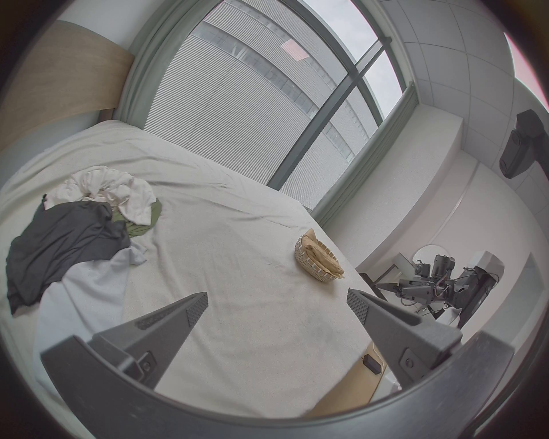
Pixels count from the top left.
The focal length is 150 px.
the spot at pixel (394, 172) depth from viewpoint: 63.8 in
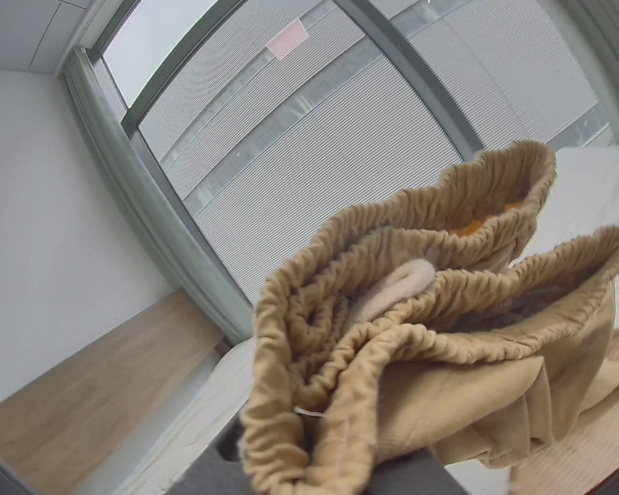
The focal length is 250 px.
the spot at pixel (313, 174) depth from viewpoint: 46.0 in
